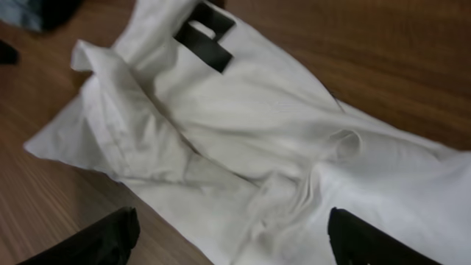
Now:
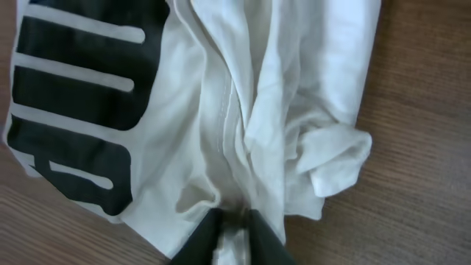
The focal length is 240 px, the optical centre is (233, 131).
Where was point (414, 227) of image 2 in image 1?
out of view
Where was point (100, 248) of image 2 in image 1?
out of view
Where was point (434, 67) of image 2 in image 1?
out of view
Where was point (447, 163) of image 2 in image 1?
out of view
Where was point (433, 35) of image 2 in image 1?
out of view
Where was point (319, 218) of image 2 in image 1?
out of view
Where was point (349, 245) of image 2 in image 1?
out of view
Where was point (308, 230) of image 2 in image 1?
out of view
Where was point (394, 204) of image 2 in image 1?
out of view
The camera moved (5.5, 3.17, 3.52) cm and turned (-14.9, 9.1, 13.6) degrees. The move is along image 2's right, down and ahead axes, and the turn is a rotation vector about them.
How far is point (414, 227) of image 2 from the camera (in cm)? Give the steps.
In image 1: out of view, so can't triangulate
Estimated depth: about 15.3 cm
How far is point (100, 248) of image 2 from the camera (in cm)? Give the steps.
In image 1: out of view, so can't triangulate
Estimated depth: about 22.2 cm
